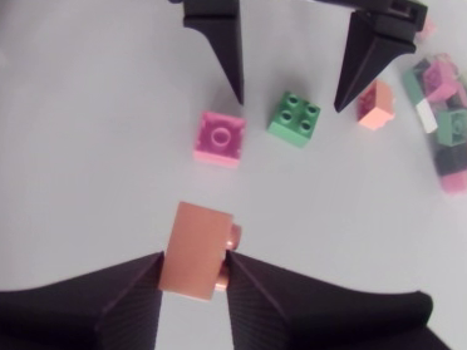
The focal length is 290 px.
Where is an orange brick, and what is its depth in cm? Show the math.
Pixel: (198, 251)
Edge pixels: (189, 296), (211, 208)
Size in pixels = √((211 − 189)² + (296 − 208)²) = 91 px
Physical size ≈ 3.1 cm
Distance = focal length × physical size ÷ size in pixels = 290 × 3.1 ÷ 91 = 9.9 cm
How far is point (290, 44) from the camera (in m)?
0.241
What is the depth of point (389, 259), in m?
0.194
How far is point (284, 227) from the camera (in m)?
0.201
